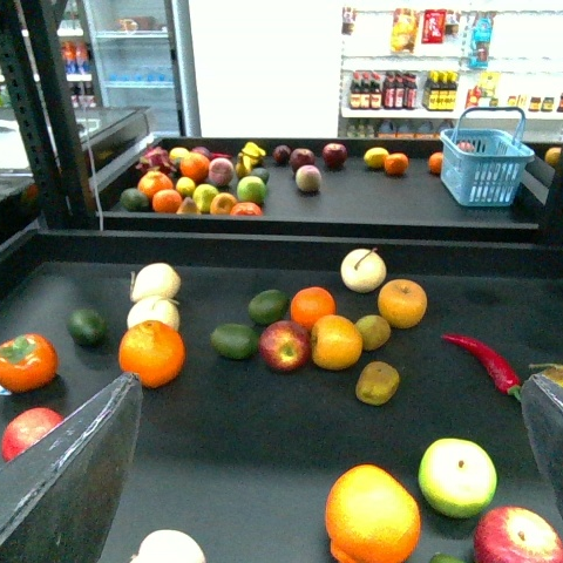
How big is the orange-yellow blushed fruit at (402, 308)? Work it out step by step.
True span ≈ 9.1 cm
Endpoints: (402, 279), (402, 327)
Span in the image = 327 - 279 = 48 px
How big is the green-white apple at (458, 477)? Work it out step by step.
True span ≈ 8.4 cm
Endpoints: (458, 439), (458, 517)
Span in the image = 517 - 439 = 78 px
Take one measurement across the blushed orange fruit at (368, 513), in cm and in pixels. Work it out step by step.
True span ≈ 9.5 cm
Endpoints: (325, 513), (419, 513)
Span in the image = 419 - 325 = 94 px
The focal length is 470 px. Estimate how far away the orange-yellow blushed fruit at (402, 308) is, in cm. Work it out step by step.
Depth = focal length · true span / span in the image = 470 · 9.1 / 48 = 89.1 cm
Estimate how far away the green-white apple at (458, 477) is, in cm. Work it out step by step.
Depth = focal length · true span / span in the image = 470 · 8.4 / 78 = 50.6 cm
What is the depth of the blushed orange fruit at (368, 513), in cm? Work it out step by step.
Depth = focal length · true span / span in the image = 470 · 9.5 / 94 = 47.5 cm
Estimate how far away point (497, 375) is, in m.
0.72
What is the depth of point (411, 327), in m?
0.87
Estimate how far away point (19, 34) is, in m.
0.84
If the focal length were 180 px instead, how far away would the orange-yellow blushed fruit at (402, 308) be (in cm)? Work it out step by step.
Depth = focal length · true span / span in the image = 180 · 9.1 / 48 = 34.1 cm
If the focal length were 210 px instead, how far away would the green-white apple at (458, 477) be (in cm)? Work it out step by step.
Depth = focal length · true span / span in the image = 210 · 8.4 / 78 = 22.6 cm
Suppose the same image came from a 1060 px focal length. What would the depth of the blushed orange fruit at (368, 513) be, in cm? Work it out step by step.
Depth = focal length · true span / span in the image = 1060 · 9.5 / 94 = 107.1 cm
